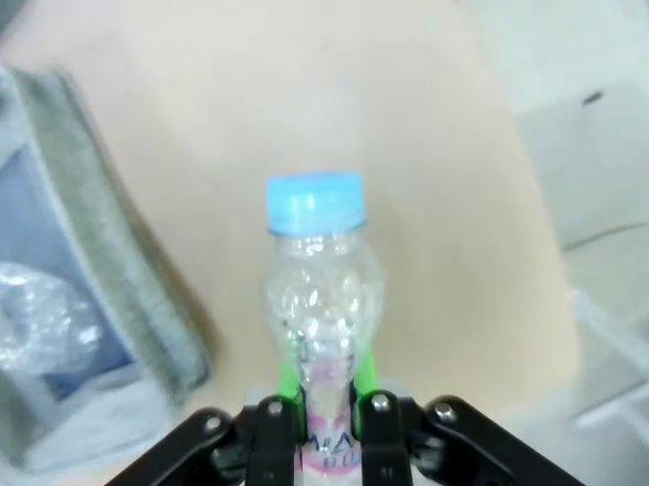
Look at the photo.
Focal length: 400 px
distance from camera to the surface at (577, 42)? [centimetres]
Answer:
It's about 96.5 cm away.
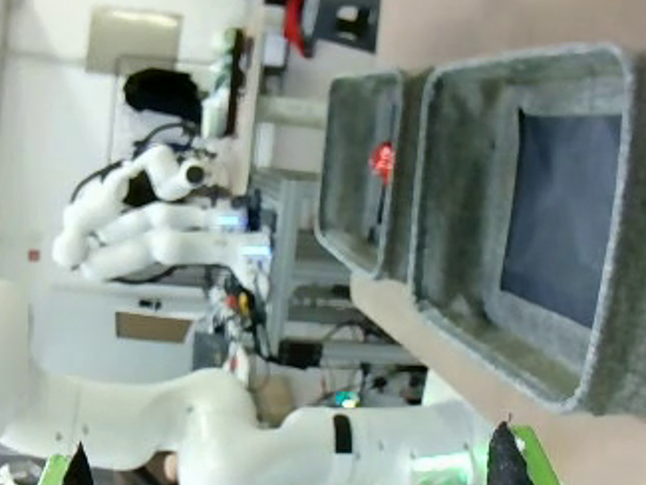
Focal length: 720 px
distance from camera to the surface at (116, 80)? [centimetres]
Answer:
It's about 541.9 cm away.
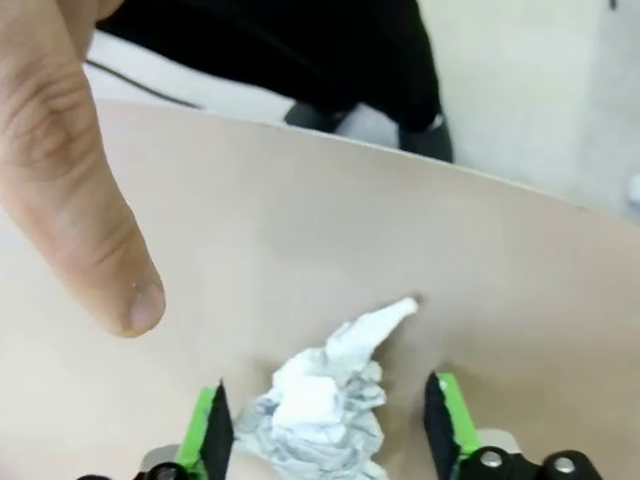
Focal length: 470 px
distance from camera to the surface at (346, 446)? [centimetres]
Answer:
It's about 13.6 cm away.
